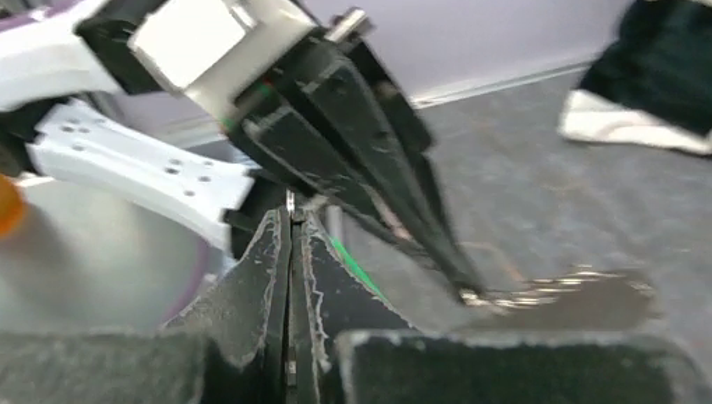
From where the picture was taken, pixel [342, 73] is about 24.1 cm away.
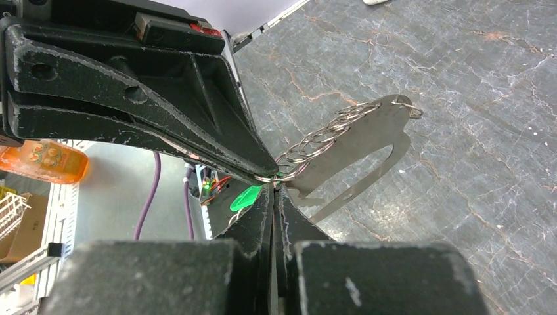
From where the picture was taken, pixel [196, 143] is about 14.4 cm away.
